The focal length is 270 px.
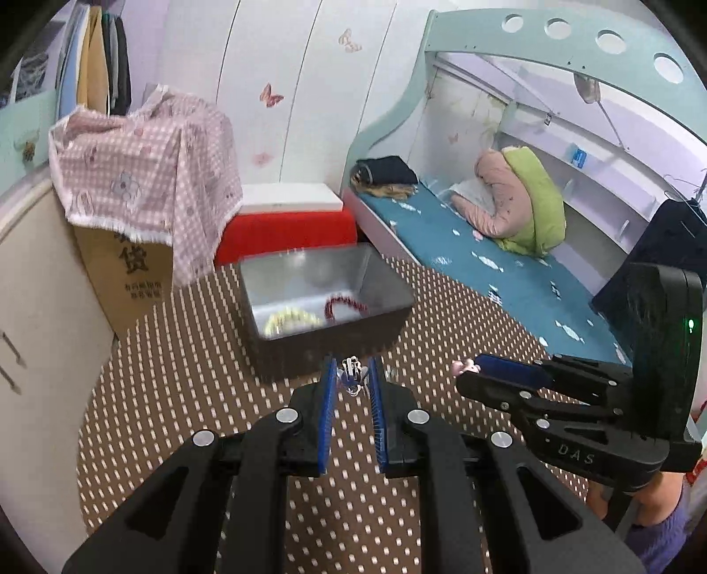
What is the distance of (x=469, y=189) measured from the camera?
1448mm

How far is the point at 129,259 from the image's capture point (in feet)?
2.138

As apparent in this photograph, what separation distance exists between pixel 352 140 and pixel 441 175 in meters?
0.741

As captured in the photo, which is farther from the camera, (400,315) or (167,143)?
(167,143)

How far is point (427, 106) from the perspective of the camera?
137.8 cm

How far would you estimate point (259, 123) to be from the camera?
3.768 feet

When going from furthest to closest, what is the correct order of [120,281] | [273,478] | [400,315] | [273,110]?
[273,110], [120,281], [400,315], [273,478]

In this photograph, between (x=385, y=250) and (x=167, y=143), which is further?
(x=385, y=250)

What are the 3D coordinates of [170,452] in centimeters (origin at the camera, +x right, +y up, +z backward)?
(-14.4, -12.2, -15.1)

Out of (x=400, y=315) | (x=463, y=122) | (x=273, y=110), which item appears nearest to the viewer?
(x=400, y=315)

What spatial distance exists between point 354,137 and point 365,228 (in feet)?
1.887

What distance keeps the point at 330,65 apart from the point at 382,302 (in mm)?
1435

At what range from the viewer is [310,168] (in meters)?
1.452

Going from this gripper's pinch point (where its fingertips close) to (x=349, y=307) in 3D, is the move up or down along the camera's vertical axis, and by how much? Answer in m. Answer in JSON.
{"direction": "up", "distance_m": 0.023}

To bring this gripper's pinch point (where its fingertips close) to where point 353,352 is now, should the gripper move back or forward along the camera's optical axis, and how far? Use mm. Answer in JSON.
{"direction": "forward", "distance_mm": 119}

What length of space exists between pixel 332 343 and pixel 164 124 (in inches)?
28.17

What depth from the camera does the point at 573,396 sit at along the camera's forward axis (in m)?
0.137

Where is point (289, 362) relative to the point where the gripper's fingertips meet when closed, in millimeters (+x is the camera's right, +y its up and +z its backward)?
(-53, -19, -83)

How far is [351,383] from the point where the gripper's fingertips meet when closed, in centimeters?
0.8

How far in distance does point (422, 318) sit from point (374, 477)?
203mm

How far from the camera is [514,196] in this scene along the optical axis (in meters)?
1.215

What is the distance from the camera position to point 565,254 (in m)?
1.411

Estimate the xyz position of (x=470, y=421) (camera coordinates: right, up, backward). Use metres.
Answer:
(0.114, -0.123, -0.233)

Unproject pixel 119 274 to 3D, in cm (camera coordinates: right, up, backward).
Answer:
(-79.1, 7.3, -66.5)

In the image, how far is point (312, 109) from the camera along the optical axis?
47.34 inches

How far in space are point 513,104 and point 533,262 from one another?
131.0 centimetres

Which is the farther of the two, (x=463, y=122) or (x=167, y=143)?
(x=463, y=122)
